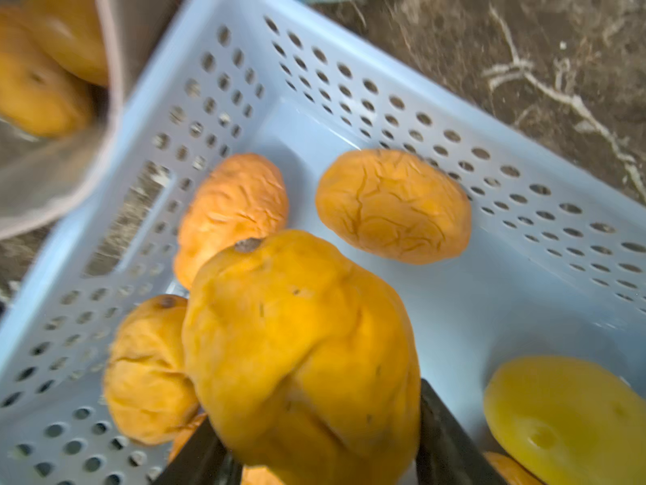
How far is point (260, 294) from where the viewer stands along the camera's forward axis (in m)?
0.064

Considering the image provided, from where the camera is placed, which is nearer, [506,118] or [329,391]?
[329,391]

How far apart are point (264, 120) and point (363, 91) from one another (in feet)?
0.305

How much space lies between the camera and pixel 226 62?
0.147 m

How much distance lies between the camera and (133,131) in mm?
127

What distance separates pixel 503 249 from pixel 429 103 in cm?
11.7

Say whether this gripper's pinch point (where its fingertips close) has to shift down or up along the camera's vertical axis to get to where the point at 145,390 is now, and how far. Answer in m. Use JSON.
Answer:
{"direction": "down", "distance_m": 0.025}

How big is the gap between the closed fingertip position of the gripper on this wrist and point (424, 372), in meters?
0.115

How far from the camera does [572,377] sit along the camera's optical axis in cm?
14.0

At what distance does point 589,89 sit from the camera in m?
0.180

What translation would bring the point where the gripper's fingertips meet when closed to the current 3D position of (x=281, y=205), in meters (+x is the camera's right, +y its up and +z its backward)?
(-0.028, 0.071, -0.071)

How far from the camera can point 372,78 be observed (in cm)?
12.3

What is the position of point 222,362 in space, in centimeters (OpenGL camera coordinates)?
(-2.3, -2.5, -6.1)

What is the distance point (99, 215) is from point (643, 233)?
237mm

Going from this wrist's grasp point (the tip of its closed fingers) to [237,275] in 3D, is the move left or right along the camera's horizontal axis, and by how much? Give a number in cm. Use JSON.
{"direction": "left", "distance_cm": 2.4}

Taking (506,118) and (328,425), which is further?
(506,118)

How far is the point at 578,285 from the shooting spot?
169 mm

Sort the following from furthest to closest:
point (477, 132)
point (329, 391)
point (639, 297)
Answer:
point (639, 297), point (477, 132), point (329, 391)

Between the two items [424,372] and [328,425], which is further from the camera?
[424,372]

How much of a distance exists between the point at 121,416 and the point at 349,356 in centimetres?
16.7

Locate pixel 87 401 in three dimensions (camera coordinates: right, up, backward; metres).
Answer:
(-0.152, -0.096, -0.179)

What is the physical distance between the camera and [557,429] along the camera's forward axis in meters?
0.133

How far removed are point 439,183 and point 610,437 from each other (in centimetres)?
13.8

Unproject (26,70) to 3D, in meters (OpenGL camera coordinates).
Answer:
(-0.183, 0.099, -0.170)

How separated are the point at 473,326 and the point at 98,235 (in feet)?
0.737

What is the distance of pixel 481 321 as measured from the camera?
0.180 meters

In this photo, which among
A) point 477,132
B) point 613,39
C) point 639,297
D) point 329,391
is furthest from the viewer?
point 613,39
